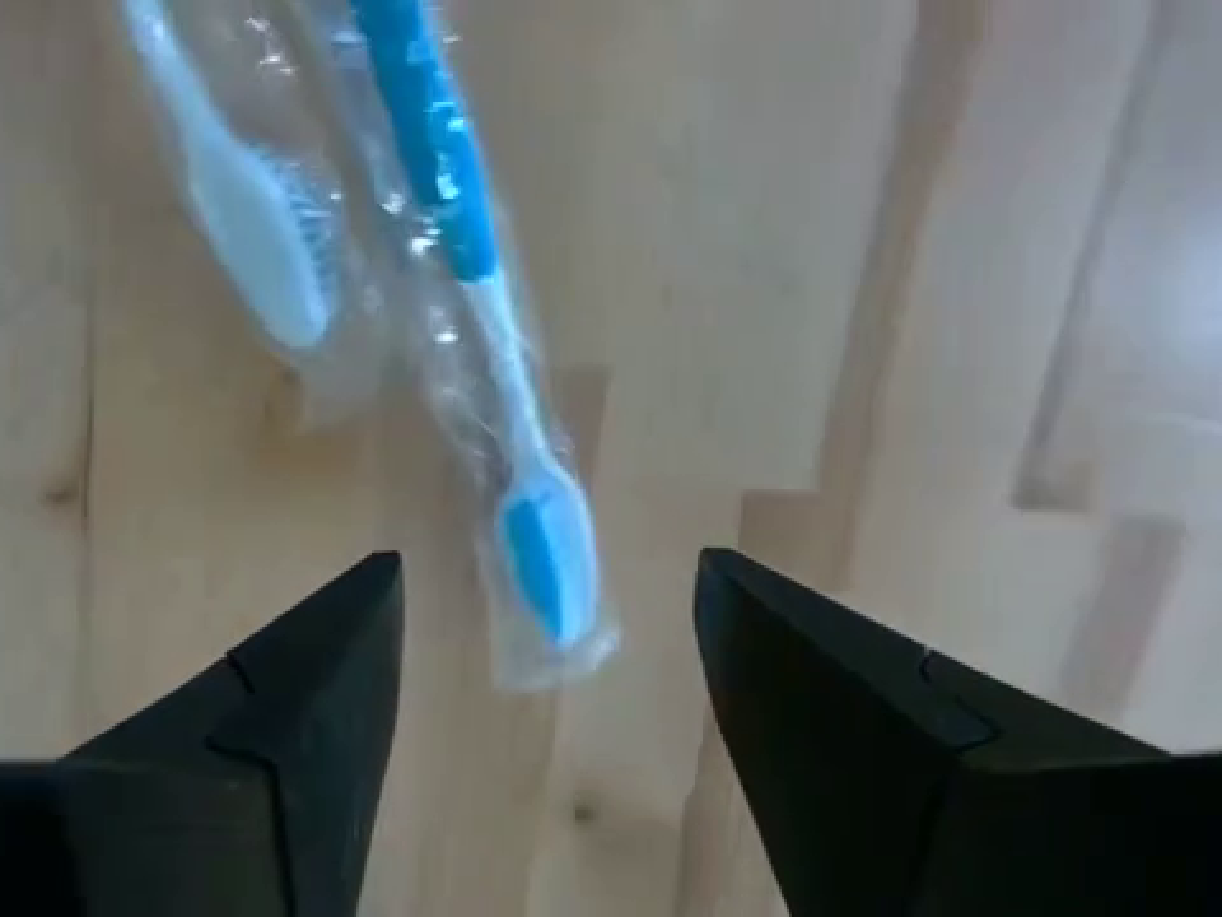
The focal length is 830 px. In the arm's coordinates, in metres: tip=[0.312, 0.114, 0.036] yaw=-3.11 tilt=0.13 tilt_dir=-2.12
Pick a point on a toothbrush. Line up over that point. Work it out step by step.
Toothbrush: pixel (540, 518)
Going straight down, the gripper lands at: (540, 520)
Gap right in the image ≈ 0.000 m
Gap up in the image ≈ 0.000 m
Image right, in the arm's axes = (cos(yaw), sin(yaw)) = (cos(-3.11), sin(-3.11)) = (-1.000, -0.032)
Image up, in the arm's axes = (-sin(yaw), cos(yaw)) = (0.032, -1.000)
Move = gap right * image right + gap up * image up = 0.000 * (-1.000, -0.032) + 0.000 * (0.032, -1.000) = (0.000, 0.000) m
Target = tip + move = (0.312, 0.114) + (0.000, 0.000) = (0.312, 0.114) m
Length of the move = sqrt(0.000^2 + 0.000^2) = 0.000 m
Lined up already (within 0.02 m)? 0.000 < 0.02, so yes
